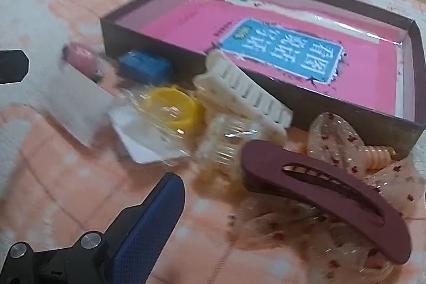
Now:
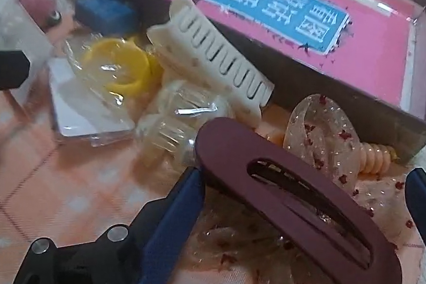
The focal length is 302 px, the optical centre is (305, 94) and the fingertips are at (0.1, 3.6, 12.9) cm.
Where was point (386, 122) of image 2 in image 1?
[383, 127]
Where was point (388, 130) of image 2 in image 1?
[385, 133]
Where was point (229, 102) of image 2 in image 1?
[262, 126]
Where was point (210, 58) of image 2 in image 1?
[243, 95]
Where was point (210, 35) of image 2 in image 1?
[241, 78]
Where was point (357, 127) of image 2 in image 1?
[360, 133]
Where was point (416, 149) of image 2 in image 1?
[410, 145]
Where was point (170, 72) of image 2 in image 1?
[211, 110]
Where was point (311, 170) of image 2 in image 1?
[330, 166]
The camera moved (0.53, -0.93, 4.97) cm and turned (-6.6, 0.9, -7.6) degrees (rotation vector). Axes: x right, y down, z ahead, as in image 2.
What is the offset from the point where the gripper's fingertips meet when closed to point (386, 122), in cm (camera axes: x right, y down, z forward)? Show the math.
Match in image 1: (383, 127)
Lens distortion: small
With the camera's turn undone = (383, 127) rotated by (6.6, -0.9, 7.6) degrees = (375, 102)
Disparity in y = 102 - 122 = -20 px
Pixels from centre = 102 - 94 = 8 px
Depth = (focal length · move down - pixels from centre · move ahead) / disparity = (302 · (-0.93) - 8 · 4.97) / (-20) = (-280.86 - 39.76) / (-20) = -320.62 / (-20) = 16.0 cm
Right of the camera ≈ 4.5 cm
Down from the camera ≈ 1.6 cm
Offset = (right, down, depth) - fingertips = (4.5, 1.6, 16.0) - (0.1, 3.6, 12.9) = (4.4, -2.0, 3.1) cm
Would closing now pinch that exact spot? no
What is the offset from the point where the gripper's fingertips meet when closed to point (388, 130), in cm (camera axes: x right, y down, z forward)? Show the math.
Match in image 1: (385, 133)
Lens distortion: small
With the camera's turn undone = (385, 133) rotated by (6.6, -0.9, 7.6) degrees = (376, 108)
Disparity in y = 108 - 130 = -22 px
Pixels from centre = 108 - 94 = 14 px
Depth = (focal length · move down - pixels from centre · move ahead) / disparity = (302 · (-0.93) - 14 · 4.97) / (-22) = (-280.86 - 69.58) / (-22) = -350.44 / (-22) = 15.9 cm
Right of the camera = (x - centre x) · depth / focal length = (388 - 305) · 15.9 / 302 = 4.4 cm
Down from the camera = (y - centre y) · depth / focal length = (130 - 94) · 15.9 / 302 = 1.9 cm
Offset = (right, down, depth) - fingertips = (4.4, 1.9, 15.9) - (0.1, 3.6, 12.9) = (4.3, -1.7, 3.0) cm
Would closing now pinch that exact spot? no
